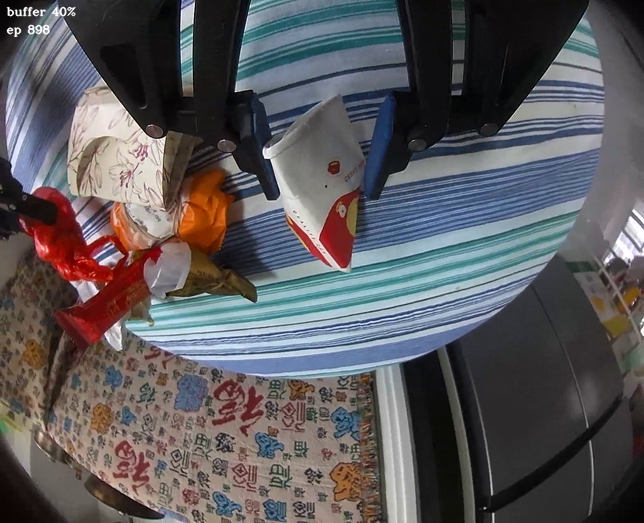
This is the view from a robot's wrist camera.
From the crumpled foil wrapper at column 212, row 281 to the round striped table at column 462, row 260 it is 18.4cm.
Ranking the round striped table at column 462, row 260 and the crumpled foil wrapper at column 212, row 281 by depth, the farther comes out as the round striped table.
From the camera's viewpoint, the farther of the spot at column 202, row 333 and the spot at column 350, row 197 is the spot at column 202, row 333.
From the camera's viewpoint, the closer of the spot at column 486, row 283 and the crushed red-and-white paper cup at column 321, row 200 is the crushed red-and-white paper cup at column 321, row 200.
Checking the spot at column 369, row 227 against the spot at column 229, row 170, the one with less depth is the spot at column 229, row 170.
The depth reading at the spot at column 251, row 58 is 9.2cm.
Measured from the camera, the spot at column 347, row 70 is 9.8cm away.
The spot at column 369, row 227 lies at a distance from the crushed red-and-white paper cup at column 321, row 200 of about 6.4cm.
